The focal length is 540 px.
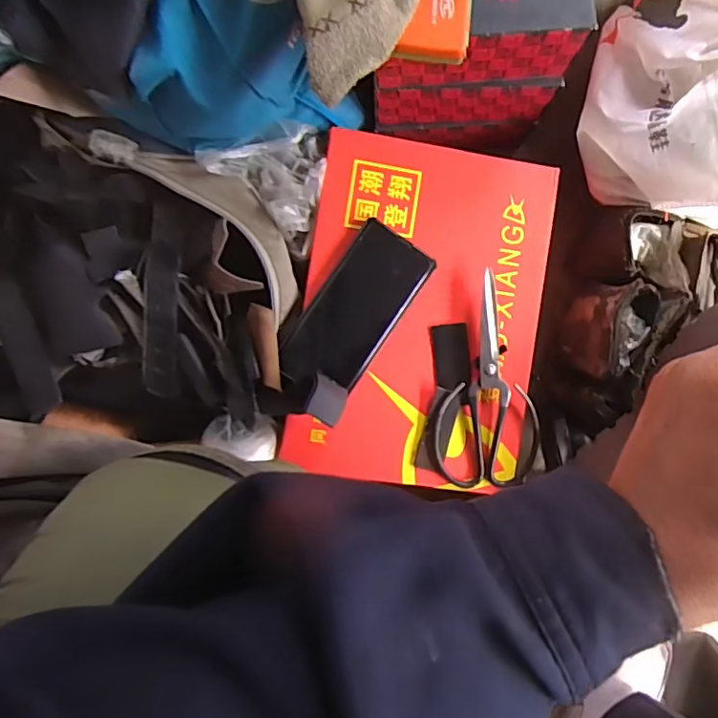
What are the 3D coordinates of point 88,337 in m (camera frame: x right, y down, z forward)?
(-0.227, -0.022, 0.519)

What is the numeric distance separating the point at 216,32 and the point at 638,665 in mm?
729

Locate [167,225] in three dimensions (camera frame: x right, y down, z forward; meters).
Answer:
(-0.161, -0.119, 0.506)

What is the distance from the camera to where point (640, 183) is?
1.555 feet

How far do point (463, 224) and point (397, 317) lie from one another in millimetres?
108

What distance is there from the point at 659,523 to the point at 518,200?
0.383m

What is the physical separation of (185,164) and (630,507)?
47.0 cm

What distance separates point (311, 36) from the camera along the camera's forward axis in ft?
1.133

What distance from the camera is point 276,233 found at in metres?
0.506

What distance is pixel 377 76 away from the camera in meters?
0.438

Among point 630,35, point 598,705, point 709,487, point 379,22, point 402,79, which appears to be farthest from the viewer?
point 598,705

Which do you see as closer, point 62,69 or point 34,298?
point 62,69

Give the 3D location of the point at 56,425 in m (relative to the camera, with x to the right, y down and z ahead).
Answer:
(-0.268, 0.058, 0.557)

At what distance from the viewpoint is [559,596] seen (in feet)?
0.580

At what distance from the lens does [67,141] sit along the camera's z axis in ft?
1.649

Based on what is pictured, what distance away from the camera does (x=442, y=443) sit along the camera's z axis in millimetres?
500

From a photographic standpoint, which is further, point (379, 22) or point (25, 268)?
point (25, 268)

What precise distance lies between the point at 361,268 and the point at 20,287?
300 mm

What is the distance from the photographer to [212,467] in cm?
29.3

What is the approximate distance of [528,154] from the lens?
23.71 inches

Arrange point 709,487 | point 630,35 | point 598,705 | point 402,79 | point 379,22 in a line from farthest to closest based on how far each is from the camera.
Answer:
1. point 598,705
2. point 630,35
3. point 402,79
4. point 379,22
5. point 709,487

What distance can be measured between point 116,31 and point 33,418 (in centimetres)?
34.2
